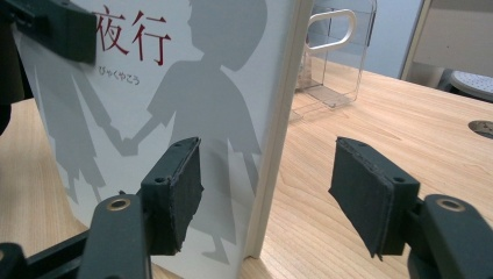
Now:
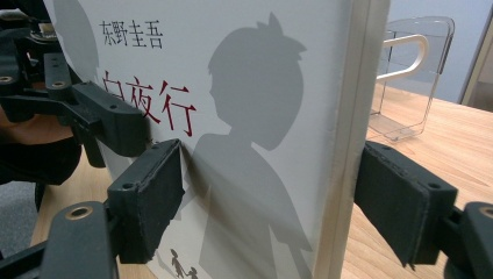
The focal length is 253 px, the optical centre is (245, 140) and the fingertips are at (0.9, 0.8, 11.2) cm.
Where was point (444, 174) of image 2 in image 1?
[371, 133]
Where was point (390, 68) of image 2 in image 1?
[327, 41]
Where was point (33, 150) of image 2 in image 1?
out of view
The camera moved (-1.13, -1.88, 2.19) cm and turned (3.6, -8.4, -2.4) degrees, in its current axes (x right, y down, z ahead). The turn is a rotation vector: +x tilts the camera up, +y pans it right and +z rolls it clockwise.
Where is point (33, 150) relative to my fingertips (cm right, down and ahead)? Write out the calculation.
Match in image 1: out of view, so can't triangulate
Depth ≈ 20.9 cm
Right of the camera ≈ -17.7 cm
Down from the camera ≈ 0.9 cm
From the fingertips = (right, down, depth) − fingertips = (-17.7, 0.9, 20.9) − (0.9, 0.8, 11.2) = (-18.6, 0.1, 9.7) cm
Is that point where the fingertips would close? no
